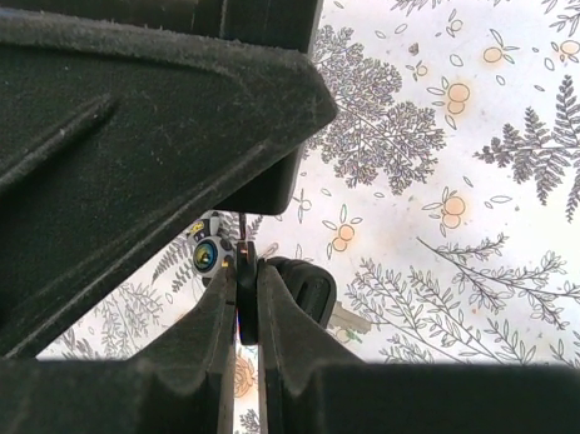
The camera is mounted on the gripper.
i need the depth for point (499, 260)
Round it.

10 in or so.

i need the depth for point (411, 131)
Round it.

11 in or so.

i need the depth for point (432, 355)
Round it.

10 in or so.

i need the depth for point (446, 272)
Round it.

10 in or so.

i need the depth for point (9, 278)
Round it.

3 in or so.

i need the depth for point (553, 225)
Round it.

9 in or so.

